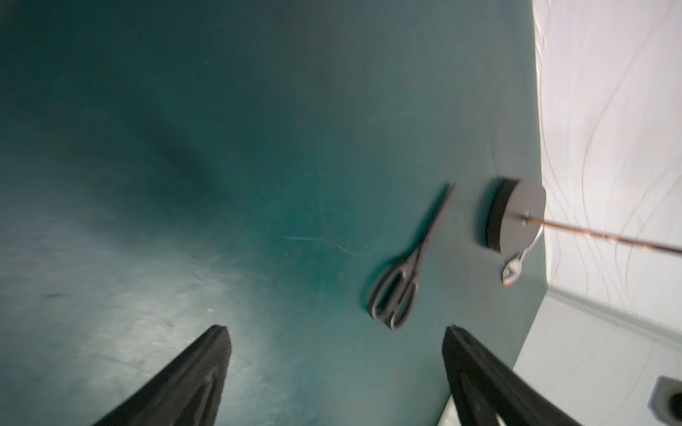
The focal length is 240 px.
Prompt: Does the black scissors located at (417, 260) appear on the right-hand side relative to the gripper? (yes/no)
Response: yes

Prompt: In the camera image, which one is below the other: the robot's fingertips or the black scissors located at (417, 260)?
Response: the robot's fingertips

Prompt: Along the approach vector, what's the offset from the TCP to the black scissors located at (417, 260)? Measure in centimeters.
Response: 14.9

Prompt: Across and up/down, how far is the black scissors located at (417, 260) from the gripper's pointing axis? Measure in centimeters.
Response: right by 8.9, then down by 8.2

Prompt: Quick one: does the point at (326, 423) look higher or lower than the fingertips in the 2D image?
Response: lower

